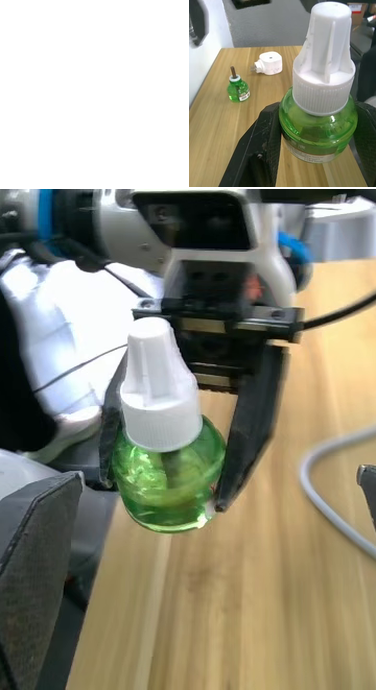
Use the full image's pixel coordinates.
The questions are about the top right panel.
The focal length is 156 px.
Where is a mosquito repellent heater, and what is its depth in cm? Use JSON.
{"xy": [268, 63], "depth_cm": 39.0}
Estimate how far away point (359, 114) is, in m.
0.078
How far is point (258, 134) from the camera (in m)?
0.063
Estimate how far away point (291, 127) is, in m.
0.071
